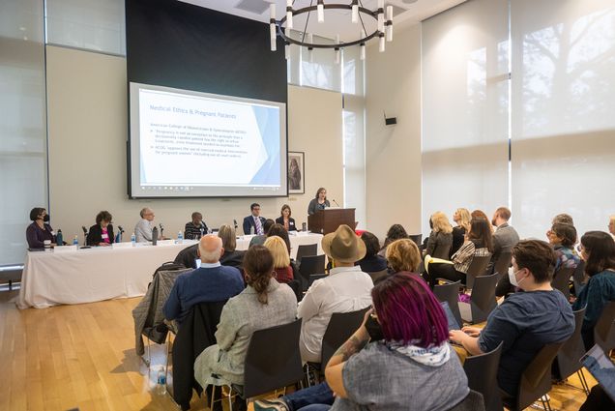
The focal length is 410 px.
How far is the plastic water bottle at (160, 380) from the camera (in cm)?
308.1
